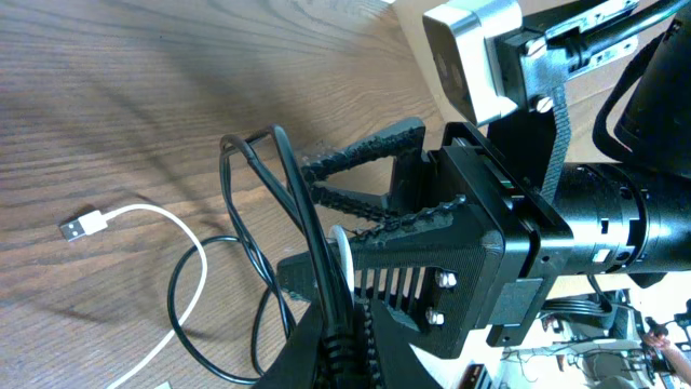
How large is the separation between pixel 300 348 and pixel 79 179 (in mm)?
285

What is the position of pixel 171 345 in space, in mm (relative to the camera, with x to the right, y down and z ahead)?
(-141, 120, 278)

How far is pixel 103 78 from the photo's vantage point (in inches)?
12.03

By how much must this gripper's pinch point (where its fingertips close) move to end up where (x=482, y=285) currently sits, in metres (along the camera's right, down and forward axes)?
(0.047, -0.003, 0.024)

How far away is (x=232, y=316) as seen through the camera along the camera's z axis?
0.32 meters

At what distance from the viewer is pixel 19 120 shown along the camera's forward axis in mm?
253

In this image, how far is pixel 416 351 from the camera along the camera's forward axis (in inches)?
19.68

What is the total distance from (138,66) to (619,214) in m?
0.39

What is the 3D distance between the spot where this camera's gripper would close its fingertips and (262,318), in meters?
0.28

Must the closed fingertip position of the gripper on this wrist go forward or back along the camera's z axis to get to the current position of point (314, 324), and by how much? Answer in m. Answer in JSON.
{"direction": "back", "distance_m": 0.018}

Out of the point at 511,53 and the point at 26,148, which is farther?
the point at 26,148

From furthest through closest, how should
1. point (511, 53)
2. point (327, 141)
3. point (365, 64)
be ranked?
point (365, 64) → point (327, 141) → point (511, 53)

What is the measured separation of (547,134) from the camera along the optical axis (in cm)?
13.2

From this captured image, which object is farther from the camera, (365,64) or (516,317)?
(365,64)

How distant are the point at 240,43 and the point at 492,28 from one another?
1.315 ft

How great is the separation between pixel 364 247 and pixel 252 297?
0.827 ft

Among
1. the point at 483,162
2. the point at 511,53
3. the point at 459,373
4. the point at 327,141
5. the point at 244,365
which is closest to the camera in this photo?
the point at 511,53

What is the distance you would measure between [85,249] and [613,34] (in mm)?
332

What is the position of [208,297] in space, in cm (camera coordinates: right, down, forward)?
(-12.4, 9.2, 31.2)

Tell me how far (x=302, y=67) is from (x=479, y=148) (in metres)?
0.41

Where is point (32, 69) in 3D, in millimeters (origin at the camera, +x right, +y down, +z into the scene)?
(-244, -97, 269)

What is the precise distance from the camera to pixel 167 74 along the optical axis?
1.159 ft

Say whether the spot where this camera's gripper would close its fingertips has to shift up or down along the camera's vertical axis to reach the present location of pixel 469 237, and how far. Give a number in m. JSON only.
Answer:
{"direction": "up", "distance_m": 0.020}

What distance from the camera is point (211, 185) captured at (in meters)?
0.35

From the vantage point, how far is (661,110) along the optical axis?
5.66 inches

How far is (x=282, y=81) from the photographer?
477 mm

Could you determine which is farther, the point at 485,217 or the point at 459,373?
the point at 459,373
